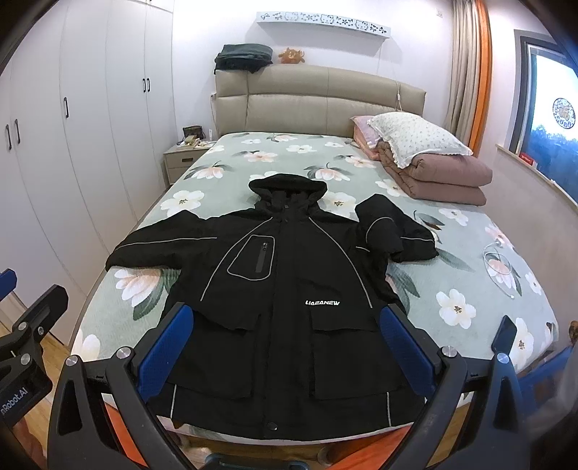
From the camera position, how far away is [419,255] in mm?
600

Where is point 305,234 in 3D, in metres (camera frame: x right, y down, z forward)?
(0.051, -0.015, 0.646)

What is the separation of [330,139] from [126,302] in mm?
1755

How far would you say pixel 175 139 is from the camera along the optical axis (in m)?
1.917

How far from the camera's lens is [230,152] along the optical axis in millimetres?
1307

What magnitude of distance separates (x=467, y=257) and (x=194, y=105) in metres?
2.426

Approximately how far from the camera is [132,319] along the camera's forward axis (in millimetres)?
409

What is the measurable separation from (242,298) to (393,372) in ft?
1.164

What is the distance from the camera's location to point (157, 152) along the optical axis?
5.426 ft

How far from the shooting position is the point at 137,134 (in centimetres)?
130.2

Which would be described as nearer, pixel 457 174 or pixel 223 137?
pixel 457 174

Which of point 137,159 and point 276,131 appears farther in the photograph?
point 276,131

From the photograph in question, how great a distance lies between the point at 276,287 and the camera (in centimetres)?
49.8

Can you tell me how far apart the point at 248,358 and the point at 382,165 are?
133.9 centimetres

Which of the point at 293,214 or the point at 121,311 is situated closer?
the point at 121,311

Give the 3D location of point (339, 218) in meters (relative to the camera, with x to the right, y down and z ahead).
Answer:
(0.168, -0.072, 0.710)

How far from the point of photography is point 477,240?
0.716 metres

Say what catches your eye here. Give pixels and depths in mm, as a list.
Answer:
- padded beige headboard (318, 98): 1598 mm
- folded mauve quilt (448, 177): 874 mm
- dotted white pillow (415, 136): 943 mm
- green floral sheet (470, 260): 613 mm
